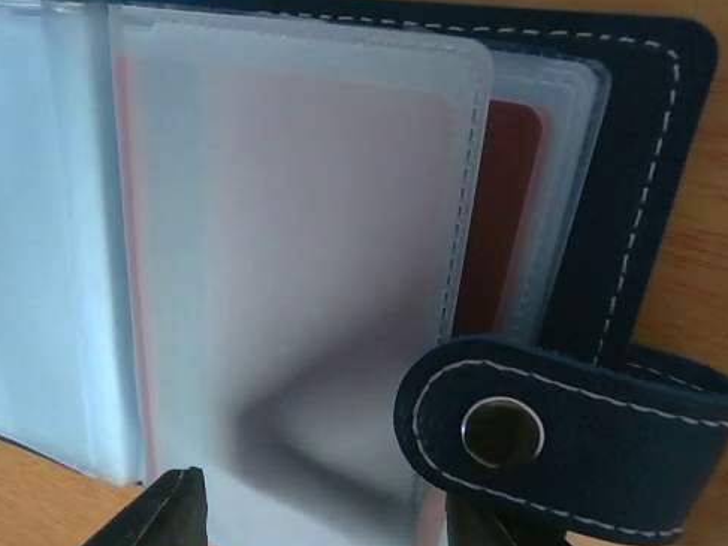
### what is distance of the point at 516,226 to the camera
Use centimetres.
about 7.3 cm

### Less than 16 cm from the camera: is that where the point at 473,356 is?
yes

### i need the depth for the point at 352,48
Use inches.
about 2.8 in

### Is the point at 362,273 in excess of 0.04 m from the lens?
yes

